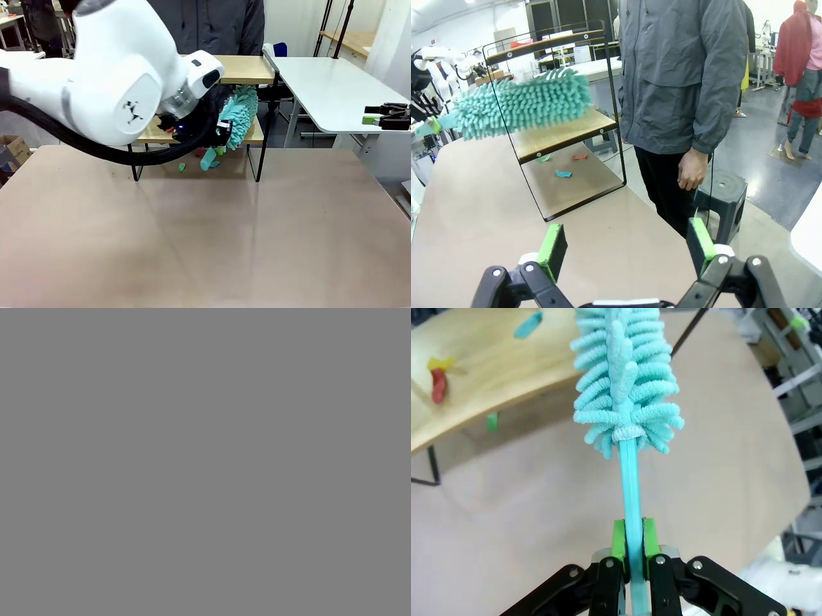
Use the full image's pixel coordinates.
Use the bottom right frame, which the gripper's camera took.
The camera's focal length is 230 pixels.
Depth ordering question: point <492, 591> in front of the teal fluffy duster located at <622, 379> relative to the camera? No
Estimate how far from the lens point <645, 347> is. 11.3 centimetres
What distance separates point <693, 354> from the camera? 48.0 centimetres
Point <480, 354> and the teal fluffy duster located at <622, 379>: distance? 21.4 centimetres
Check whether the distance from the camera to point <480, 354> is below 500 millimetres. Yes
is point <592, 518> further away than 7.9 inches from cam Yes
